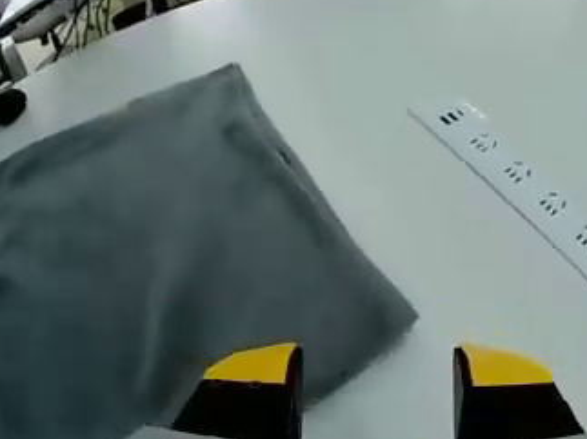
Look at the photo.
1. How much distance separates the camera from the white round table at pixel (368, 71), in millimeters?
390
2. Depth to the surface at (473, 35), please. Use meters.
0.422
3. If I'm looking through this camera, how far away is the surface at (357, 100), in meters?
0.361
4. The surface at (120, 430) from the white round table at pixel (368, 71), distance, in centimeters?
40.3
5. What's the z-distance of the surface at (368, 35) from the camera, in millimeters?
439
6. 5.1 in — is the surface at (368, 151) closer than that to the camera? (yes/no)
No
